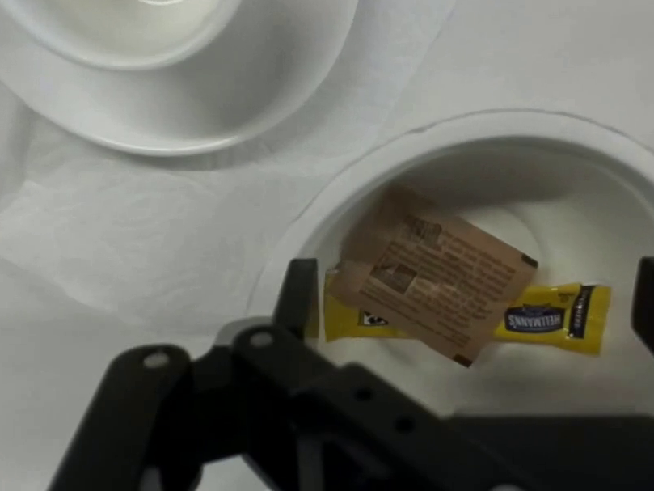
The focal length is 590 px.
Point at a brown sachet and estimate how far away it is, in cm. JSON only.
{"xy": [445, 273], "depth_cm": 21.7}
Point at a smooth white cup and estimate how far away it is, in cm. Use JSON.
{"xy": [122, 2], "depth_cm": 17.9}
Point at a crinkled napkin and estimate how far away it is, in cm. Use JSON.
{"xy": [88, 248], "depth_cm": 21.0}
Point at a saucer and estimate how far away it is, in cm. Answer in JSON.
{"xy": [284, 46], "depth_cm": 19.0}
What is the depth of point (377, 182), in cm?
17.0
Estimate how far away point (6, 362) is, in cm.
22.5
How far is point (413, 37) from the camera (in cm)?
20.2
